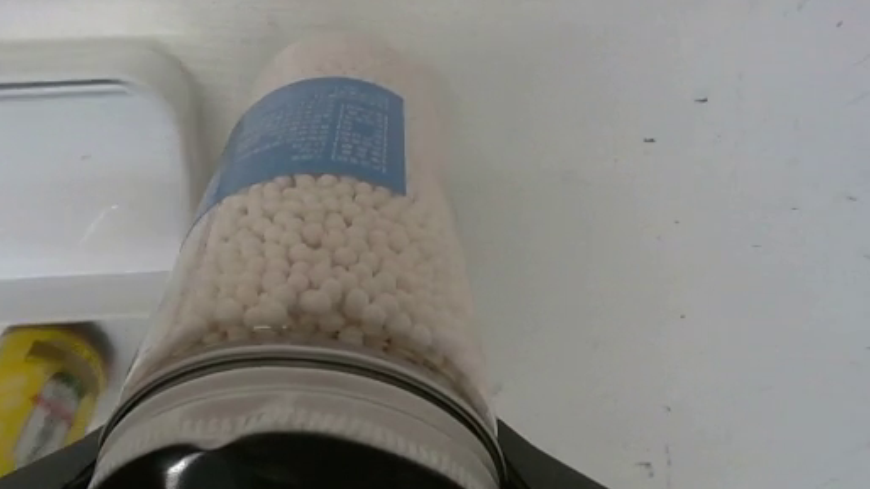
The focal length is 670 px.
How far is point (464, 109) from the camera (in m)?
0.25
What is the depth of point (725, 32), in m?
0.24
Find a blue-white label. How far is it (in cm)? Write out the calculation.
Location: (339, 127)
Opposite edges: (226, 149), (403, 131)
Span in pixels = √((403 − 226)² + (149 − 131)²) = 178 px
True span ≈ 3.9 cm
Depth = focal length × true span / span in pixels = 670 × 3.9 / 178 = 14.7 cm
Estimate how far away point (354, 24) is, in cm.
22.9
